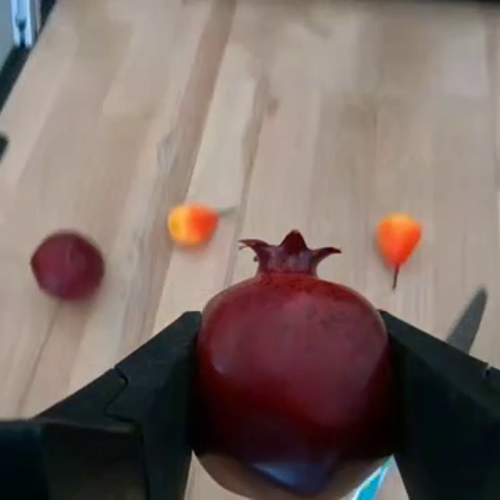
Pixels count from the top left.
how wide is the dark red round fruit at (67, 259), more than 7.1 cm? Nope
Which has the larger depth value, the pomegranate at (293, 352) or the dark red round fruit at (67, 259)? The dark red round fruit sits farther back.
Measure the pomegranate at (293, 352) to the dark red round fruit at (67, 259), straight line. Roughly 23.6 cm in a straight line.
